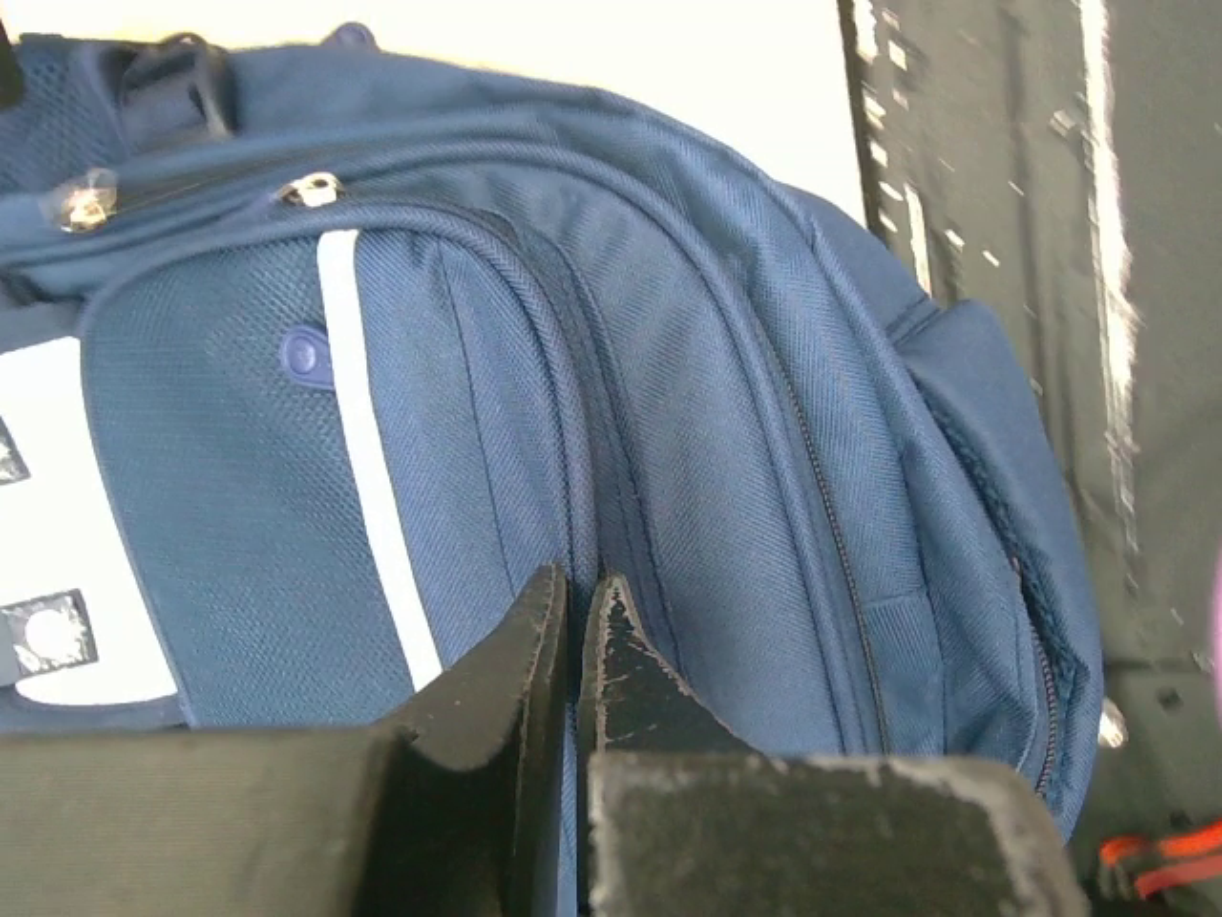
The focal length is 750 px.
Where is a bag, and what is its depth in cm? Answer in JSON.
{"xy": [489, 323], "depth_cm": 14.9}
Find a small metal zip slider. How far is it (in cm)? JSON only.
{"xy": [319, 190], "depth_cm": 16.5}
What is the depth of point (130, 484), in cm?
18.2
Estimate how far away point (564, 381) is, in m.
0.144
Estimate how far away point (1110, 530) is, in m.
0.229
